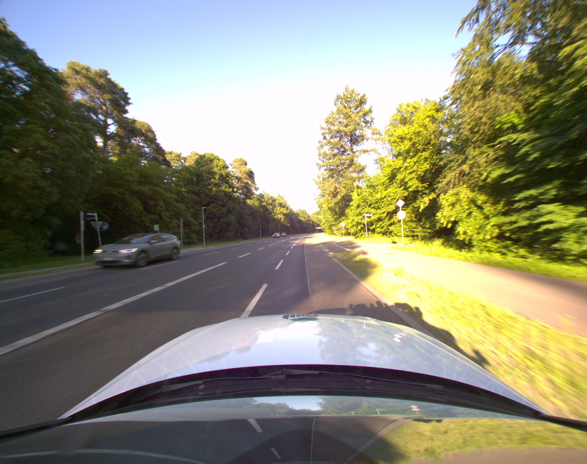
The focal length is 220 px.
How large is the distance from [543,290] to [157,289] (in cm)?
963

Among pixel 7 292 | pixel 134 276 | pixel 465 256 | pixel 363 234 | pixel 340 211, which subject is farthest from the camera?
pixel 340 211

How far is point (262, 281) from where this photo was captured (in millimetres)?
6796

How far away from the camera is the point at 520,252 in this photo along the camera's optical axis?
8606 millimetres

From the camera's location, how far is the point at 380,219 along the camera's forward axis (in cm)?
2941

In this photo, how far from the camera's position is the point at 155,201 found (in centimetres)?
2712

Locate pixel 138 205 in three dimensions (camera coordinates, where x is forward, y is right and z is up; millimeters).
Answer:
(22982, -16664, 2592)

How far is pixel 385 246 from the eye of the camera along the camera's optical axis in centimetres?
1928

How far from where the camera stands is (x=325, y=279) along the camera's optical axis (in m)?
7.16

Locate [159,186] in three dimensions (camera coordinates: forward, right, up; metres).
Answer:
(27.75, -17.48, 5.52)

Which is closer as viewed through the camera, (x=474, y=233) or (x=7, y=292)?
(x=7, y=292)

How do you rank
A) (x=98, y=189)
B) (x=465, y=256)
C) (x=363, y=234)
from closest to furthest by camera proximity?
1. (x=465, y=256)
2. (x=98, y=189)
3. (x=363, y=234)

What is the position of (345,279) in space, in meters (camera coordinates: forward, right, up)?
(7.12, 1.55, -1.54)

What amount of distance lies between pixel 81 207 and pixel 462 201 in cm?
2703

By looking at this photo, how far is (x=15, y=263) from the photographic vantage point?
1240 centimetres

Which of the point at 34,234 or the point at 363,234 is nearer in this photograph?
the point at 34,234

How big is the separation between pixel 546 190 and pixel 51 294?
1569cm

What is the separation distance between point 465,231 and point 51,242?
27.2m

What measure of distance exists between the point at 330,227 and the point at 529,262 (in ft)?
192

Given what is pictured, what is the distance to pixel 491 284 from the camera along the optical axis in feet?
18.7

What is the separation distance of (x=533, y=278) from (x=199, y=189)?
38.1 metres

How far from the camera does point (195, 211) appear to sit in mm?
35551
